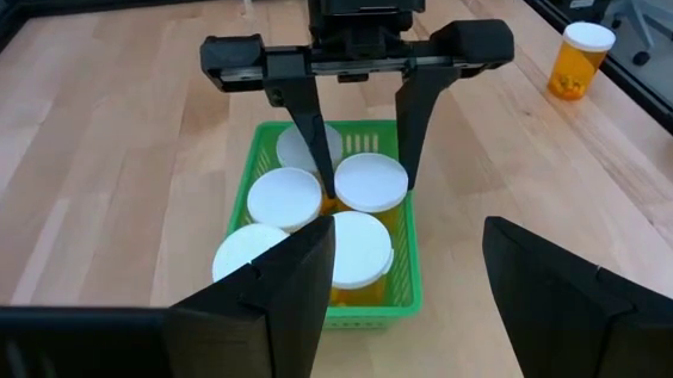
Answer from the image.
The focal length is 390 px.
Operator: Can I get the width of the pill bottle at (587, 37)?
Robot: About 42 millimeters across.
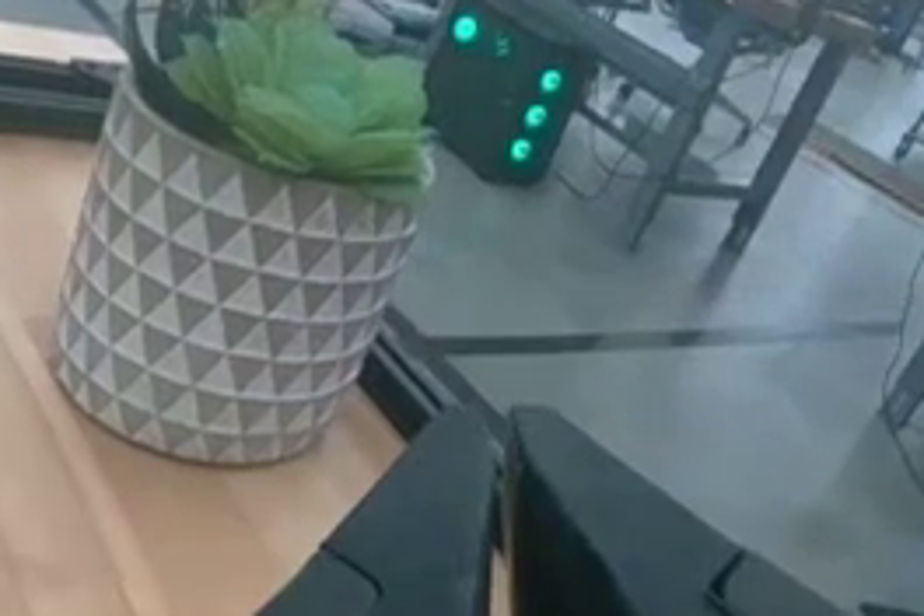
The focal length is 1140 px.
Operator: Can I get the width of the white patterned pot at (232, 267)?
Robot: About 121 millimeters across.
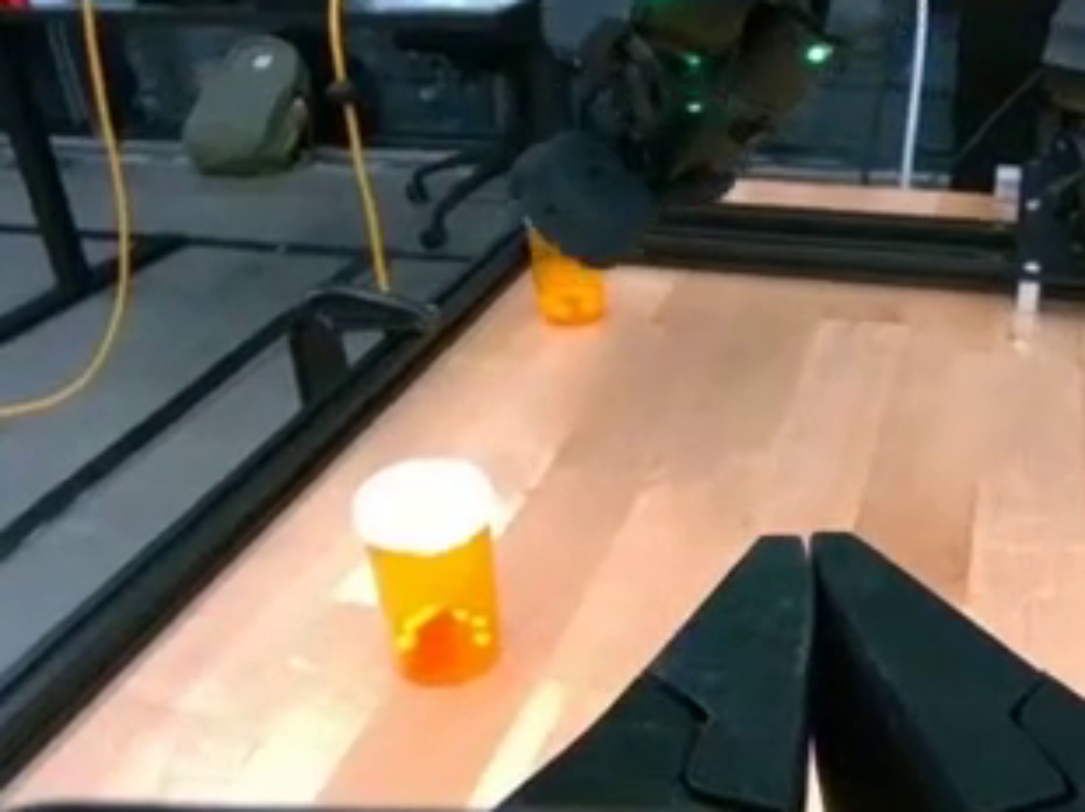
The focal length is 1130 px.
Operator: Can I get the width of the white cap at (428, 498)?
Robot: About 46 millimeters across.
